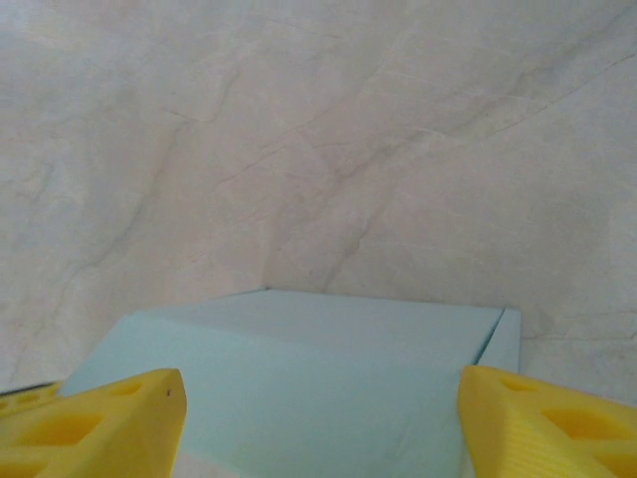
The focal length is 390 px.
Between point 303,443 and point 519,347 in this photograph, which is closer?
point 303,443

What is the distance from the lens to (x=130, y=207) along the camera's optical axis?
0.336 metres

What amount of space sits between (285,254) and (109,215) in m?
0.198

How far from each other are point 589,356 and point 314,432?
0.447ft

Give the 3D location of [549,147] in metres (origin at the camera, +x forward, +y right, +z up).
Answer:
(0.173, 0.105, 0.041)

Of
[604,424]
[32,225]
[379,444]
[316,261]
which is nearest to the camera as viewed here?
[604,424]

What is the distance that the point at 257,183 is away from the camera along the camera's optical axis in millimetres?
261

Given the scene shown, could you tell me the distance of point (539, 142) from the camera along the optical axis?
175mm

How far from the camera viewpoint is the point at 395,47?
0.679ft

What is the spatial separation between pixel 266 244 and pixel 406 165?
0.105 m

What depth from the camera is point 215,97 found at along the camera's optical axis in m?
0.277

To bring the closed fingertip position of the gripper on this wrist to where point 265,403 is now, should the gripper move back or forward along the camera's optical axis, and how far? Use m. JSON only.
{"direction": "forward", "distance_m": 0.026}

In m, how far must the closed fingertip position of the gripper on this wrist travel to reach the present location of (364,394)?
0.024

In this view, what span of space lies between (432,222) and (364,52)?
0.102 metres

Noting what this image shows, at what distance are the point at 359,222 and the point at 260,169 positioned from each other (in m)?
0.080

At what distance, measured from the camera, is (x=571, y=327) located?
172 millimetres

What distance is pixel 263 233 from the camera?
0.261m

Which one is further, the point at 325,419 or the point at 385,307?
the point at 385,307

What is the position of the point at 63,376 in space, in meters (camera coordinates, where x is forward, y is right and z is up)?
(0.415, -0.268, -0.146)

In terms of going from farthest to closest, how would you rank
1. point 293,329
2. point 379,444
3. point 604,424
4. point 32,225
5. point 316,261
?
point 32,225 > point 316,261 > point 293,329 > point 379,444 > point 604,424

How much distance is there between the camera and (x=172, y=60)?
11.76 inches

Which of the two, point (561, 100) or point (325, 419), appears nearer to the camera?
point (325, 419)

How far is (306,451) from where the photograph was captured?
0.330 ft

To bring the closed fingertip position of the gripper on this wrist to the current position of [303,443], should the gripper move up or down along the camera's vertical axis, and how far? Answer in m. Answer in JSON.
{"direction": "down", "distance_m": 0.019}

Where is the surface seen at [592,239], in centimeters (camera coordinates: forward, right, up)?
(16.6, 12.0, 0.0)

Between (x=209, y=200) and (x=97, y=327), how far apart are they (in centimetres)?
19.6

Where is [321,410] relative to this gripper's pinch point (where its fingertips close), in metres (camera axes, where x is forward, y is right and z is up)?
(0.018, 0.001, -0.013)
